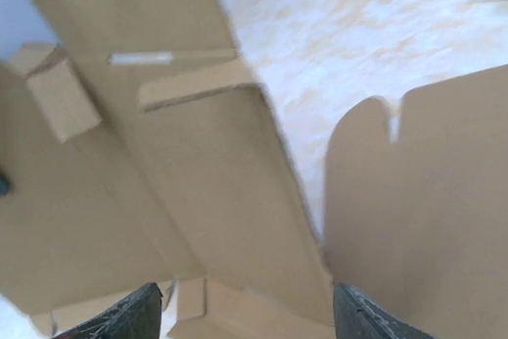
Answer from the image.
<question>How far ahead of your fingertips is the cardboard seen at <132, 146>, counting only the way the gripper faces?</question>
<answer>Estimated 5.3 inches.</answer>
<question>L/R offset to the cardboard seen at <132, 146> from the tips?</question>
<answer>3.0 inches to the left, roughly.</answer>
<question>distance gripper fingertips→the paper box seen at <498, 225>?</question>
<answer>About 8.7 inches from the paper box seen at <498, 225>.</answer>
